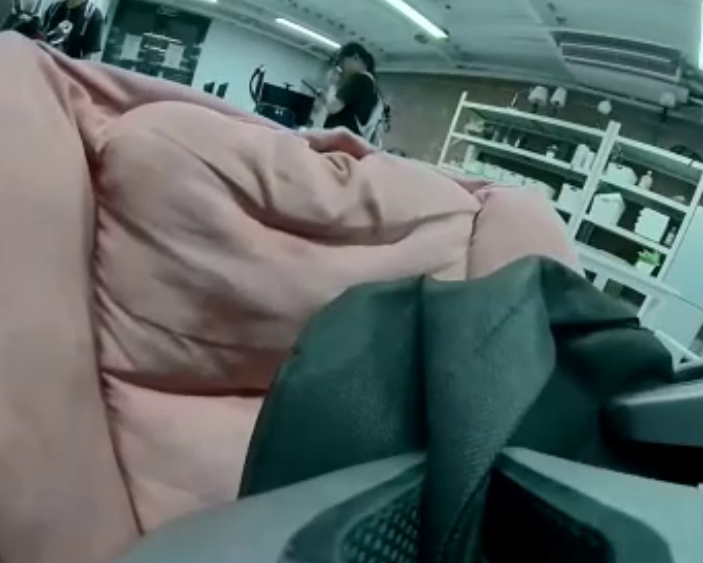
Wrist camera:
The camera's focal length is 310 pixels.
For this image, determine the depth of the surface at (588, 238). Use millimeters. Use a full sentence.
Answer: The camera sees the surface at (588, 238) at a depth of 2580 mm.
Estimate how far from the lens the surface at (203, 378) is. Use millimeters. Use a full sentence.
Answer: The surface at (203, 378) appears at a camera distance of 244 mm.
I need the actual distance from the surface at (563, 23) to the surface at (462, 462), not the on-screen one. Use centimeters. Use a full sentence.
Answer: In the real scene, the surface at (563, 23) and the surface at (462, 462) are separated by 415.1 cm, point to point.
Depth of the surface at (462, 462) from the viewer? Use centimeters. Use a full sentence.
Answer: The surface at (462, 462) appears at a camera distance of 8.5 cm.
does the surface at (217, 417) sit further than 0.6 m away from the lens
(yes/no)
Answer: no
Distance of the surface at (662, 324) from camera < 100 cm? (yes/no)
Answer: no
